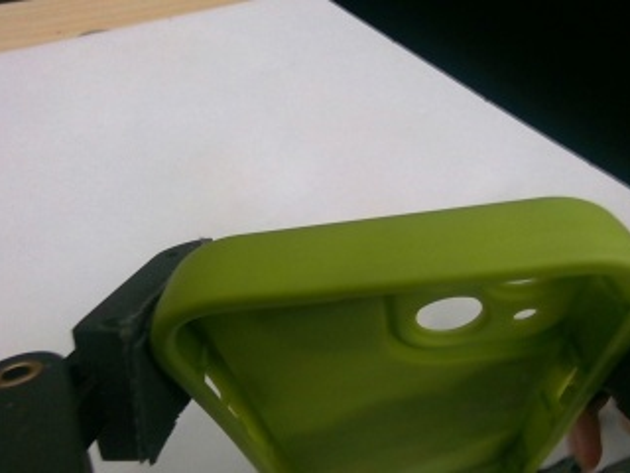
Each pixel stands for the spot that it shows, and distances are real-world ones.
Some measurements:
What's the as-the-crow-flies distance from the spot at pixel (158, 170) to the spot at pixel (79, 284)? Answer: about 8.7 centimeters
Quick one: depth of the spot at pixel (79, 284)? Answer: about 21.2 centimeters
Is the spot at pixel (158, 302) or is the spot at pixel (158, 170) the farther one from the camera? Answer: the spot at pixel (158, 170)
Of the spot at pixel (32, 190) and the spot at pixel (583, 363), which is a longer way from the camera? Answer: the spot at pixel (32, 190)
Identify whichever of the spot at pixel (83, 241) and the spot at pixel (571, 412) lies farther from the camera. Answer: the spot at pixel (83, 241)
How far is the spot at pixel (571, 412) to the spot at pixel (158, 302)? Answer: about 8.2 centimeters
